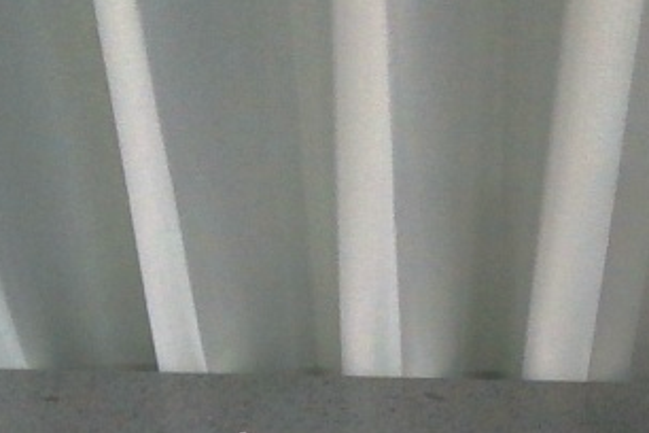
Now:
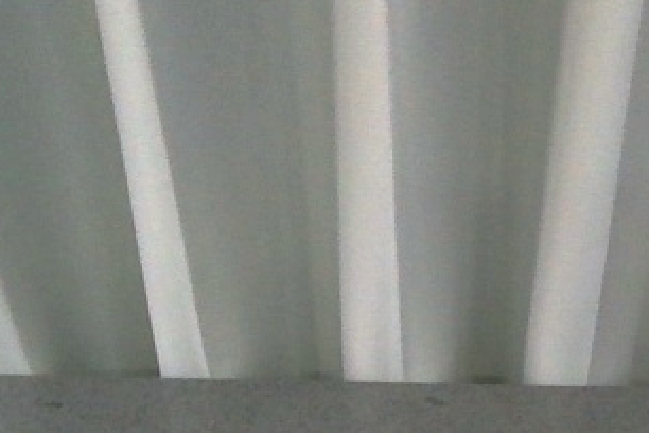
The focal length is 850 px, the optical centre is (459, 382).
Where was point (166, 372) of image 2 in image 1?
[164, 367]
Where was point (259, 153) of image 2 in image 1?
[258, 148]
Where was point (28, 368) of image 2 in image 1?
[25, 362]
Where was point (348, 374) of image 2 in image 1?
[347, 369]
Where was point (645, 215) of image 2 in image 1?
[646, 210]
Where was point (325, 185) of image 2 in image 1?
[324, 180]
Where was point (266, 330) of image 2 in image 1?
[264, 325]
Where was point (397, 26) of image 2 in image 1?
[397, 19]
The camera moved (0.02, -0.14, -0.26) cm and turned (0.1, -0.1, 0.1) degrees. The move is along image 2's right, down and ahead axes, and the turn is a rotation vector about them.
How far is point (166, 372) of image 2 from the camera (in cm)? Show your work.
Same point in image 1: (164, 367)
Lens distortion: small
With the camera's turn undone = (164, 367) rotated by (-0.1, 0.1, -0.1) degrees = (166, 369)
Shift in y = 369 - 372 = -3 px, too small to triangulate
Estimated depth: about 67.1 cm
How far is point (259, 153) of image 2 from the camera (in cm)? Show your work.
Same point in image 1: (258, 148)
Lens distortion: small
With the camera's turn undone = (258, 148) rotated by (-0.1, 0.1, -0.1) degrees = (259, 150)
Shift in y = 150 - 153 = -3 px, too small to triangulate
Estimated depth: about 60.4 cm
